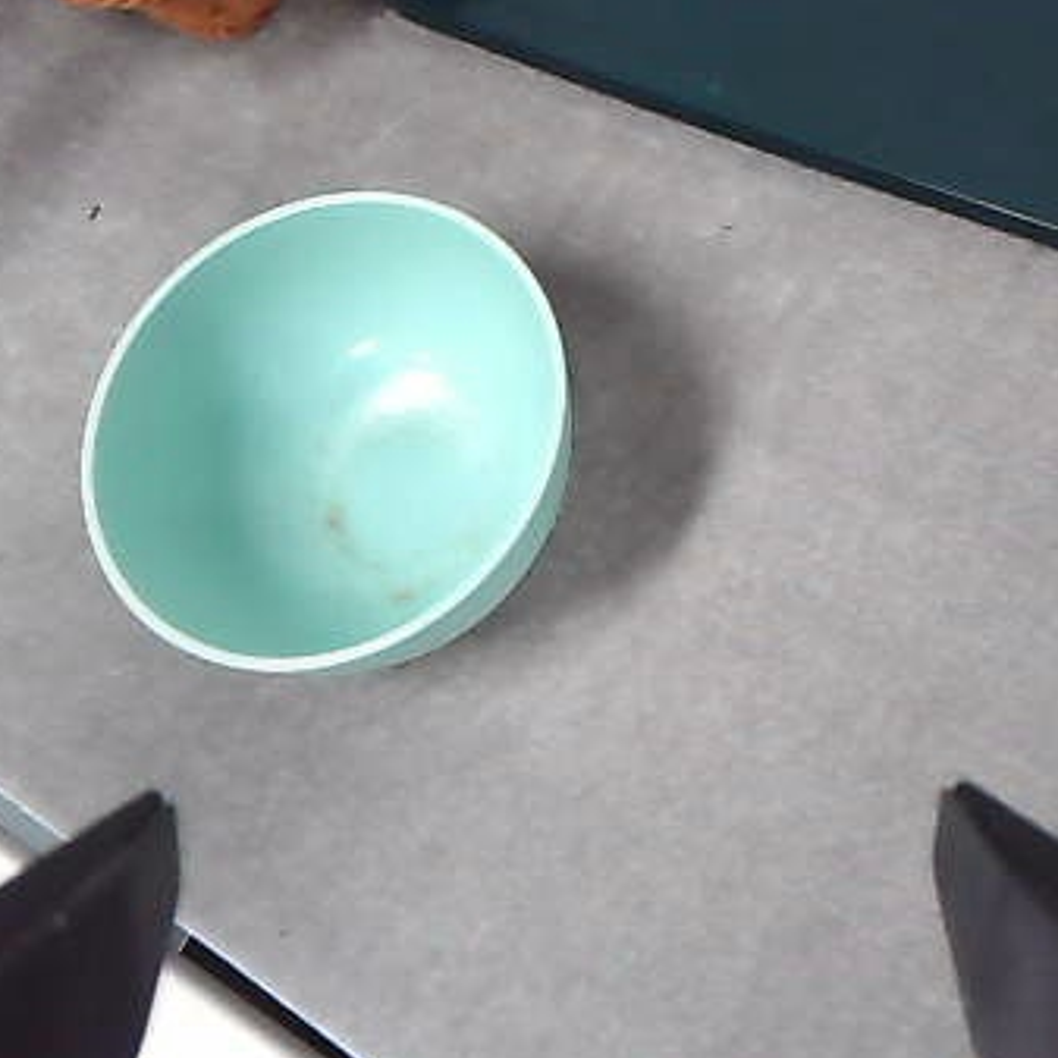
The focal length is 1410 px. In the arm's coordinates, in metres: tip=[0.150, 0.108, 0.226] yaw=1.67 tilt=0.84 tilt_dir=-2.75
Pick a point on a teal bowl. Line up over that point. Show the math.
Teal bowl: at (331, 419)
Where the gripper would land: (842, 1014)
Error right in the image ≈ -0.124 m
Error up in the image ≈ 0.152 m
Image right, in the arm's axes = (cos(yaw), sin(yaw)) = (cos(1.67), sin(1.67)) = (-0.099, 0.995)
Image up, in the arm's axes = (-sin(yaw), cos(yaw)) = (-0.995, -0.099)
Move = error right × image right + error up × image up = -0.124 × (-0.099, 0.995) + 0.152 × (-0.995, -0.099) = (-0.139, -0.138) m
New position = tip + move = (0.150, 0.108) + (-0.139, -0.138) = (0.011, -0.030) m
Distance to move = √((-0.139)² + (-0.138)²) = 0.196 m
Lined up before moving (within 0.02 m)? 0.196 ≥ 0.02, so no
